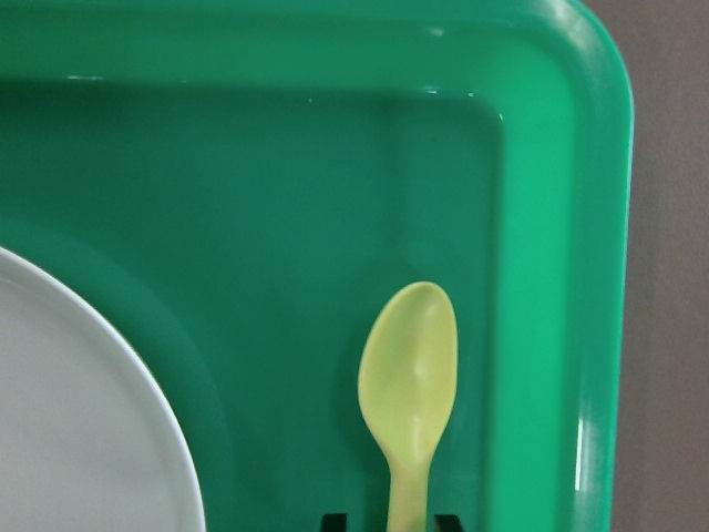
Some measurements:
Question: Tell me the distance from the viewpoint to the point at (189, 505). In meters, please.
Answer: 0.157

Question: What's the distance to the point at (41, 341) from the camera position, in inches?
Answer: 6.1

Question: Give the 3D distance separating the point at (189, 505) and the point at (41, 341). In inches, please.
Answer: 2.5

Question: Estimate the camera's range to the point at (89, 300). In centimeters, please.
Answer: 15.9

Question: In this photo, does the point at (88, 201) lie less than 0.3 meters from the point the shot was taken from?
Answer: yes

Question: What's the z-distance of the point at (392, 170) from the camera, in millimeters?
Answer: 165

